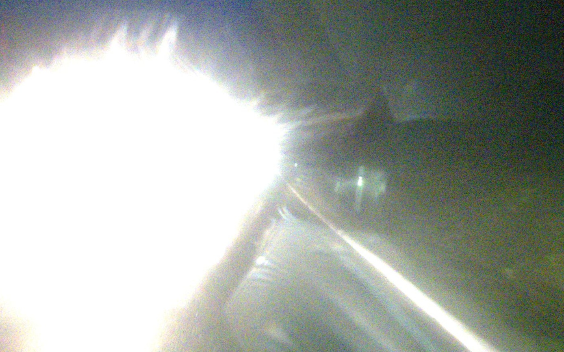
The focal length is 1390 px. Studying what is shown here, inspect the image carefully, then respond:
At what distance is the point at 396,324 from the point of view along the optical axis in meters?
11.5

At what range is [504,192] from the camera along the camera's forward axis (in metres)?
19.7

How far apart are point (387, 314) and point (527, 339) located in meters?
2.58

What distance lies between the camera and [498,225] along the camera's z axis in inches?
698

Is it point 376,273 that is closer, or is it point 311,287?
point 311,287

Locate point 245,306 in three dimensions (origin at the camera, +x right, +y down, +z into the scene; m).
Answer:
(-0.33, 1.17, 12.55)

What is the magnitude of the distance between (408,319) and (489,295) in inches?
56.1

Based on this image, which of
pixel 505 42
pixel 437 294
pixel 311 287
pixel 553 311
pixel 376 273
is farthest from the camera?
pixel 505 42

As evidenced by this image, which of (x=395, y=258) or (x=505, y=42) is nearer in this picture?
(x=395, y=258)

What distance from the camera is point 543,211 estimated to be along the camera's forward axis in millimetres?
16886

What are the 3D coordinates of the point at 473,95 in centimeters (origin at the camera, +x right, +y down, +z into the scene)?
(524, -219, 3820)

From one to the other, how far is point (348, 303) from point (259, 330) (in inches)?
75.7

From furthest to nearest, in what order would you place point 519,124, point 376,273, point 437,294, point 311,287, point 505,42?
point 505,42 > point 519,124 > point 376,273 > point 311,287 > point 437,294

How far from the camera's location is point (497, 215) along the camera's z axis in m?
18.3

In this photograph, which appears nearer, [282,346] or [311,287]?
[282,346]

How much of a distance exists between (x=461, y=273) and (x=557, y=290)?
209cm

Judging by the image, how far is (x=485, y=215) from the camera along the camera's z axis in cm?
1922

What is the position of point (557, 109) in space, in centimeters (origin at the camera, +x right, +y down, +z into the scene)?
(509, -122, 2588)

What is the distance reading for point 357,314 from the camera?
12145mm

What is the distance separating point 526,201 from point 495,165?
21.9ft

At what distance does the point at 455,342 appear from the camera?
10620mm

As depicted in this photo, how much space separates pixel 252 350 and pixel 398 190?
22.4 meters

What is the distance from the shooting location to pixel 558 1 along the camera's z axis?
26.6 metres
